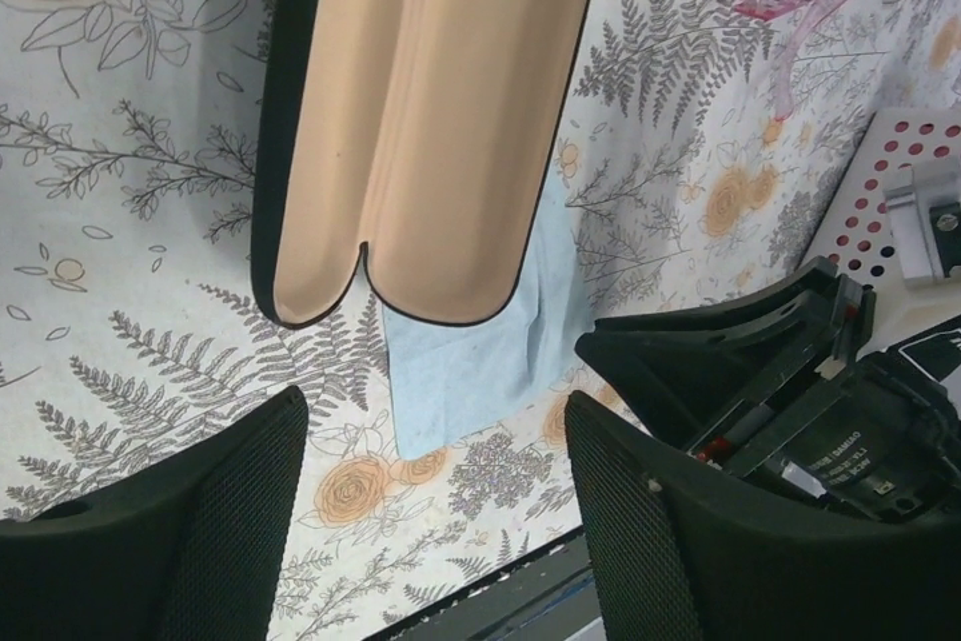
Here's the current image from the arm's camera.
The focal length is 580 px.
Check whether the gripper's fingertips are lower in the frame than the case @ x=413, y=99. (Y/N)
Y
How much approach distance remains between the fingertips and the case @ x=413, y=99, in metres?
0.125 metres
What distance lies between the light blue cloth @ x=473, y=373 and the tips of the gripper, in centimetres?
14.7 centimetres
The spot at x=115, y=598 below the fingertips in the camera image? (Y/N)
Y
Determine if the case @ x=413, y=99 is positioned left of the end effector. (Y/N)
Y
